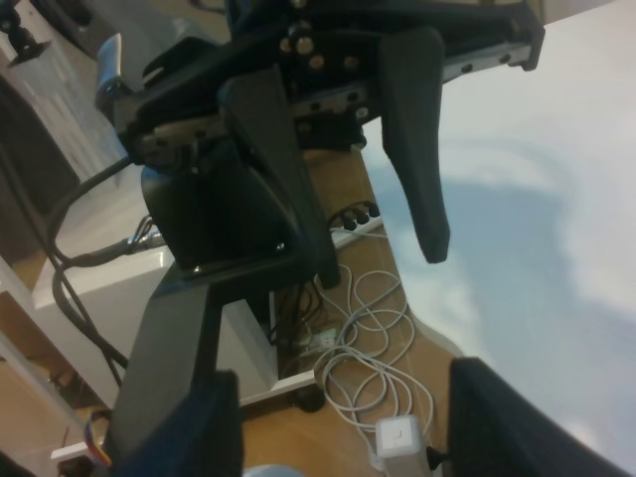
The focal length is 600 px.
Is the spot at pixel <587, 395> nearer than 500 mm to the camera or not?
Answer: Yes.
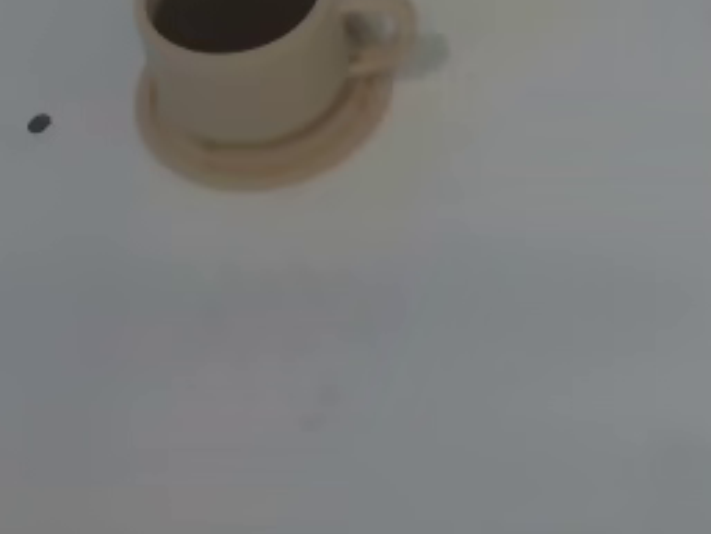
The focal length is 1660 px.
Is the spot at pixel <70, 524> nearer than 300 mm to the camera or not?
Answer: No.
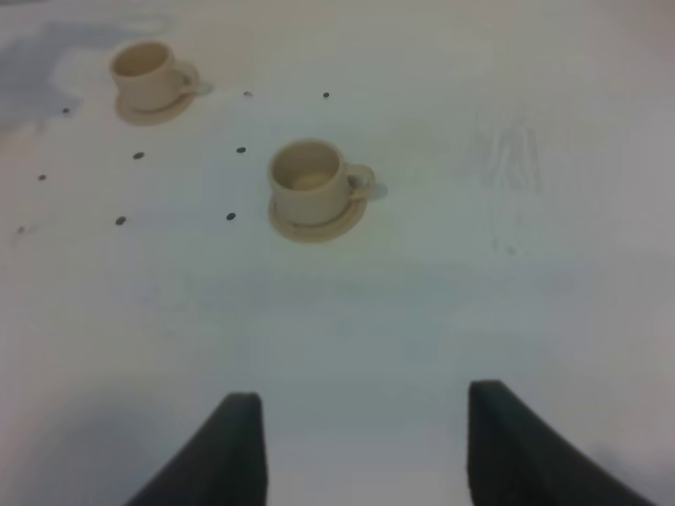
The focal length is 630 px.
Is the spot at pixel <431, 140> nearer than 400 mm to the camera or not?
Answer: No.
